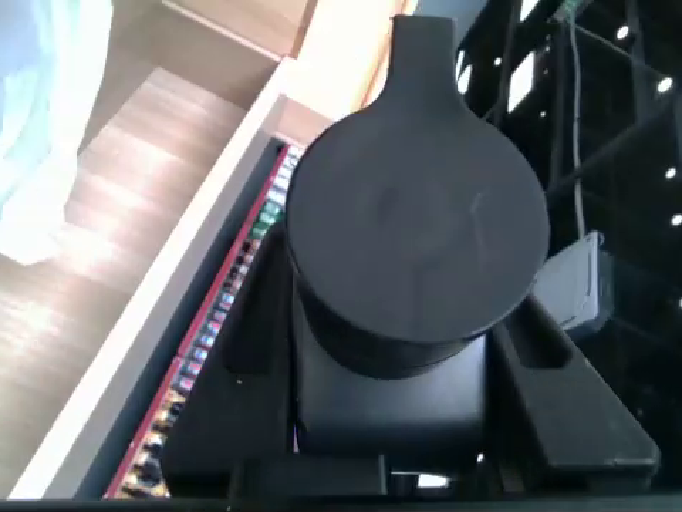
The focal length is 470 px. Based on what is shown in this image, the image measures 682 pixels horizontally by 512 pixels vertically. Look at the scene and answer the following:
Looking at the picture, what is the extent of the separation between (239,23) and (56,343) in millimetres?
587

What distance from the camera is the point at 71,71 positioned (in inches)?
19.33

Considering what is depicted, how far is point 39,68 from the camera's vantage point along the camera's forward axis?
0.485m

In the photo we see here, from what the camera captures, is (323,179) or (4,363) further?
(4,363)

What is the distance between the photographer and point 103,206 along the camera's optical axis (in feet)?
2.136

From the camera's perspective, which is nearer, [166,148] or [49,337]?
[49,337]

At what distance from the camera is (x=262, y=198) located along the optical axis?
867mm

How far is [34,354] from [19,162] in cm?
22.1

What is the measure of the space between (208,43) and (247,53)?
0.242 ft

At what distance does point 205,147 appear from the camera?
780 millimetres

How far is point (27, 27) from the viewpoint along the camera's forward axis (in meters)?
0.453

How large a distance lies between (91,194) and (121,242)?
8.9 cm

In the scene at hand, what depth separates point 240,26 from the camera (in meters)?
0.797

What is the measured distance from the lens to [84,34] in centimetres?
46.8

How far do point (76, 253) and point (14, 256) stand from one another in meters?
0.070

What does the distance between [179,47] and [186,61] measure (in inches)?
1.07

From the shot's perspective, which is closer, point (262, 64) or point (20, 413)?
point (20, 413)

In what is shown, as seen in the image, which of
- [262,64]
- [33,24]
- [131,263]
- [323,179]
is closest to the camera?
[323,179]

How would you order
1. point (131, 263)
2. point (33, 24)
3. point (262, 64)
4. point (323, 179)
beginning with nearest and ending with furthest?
point (323, 179), point (33, 24), point (131, 263), point (262, 64)

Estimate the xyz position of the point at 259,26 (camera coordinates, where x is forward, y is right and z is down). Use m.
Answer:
(0.792, -0.142, -0.395)

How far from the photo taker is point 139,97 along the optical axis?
2.530ft

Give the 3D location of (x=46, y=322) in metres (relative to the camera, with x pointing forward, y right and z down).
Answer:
(0.553, -0.359, 0.081)

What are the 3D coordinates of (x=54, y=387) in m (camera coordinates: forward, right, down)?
(0.526, -0.332, 0.152)
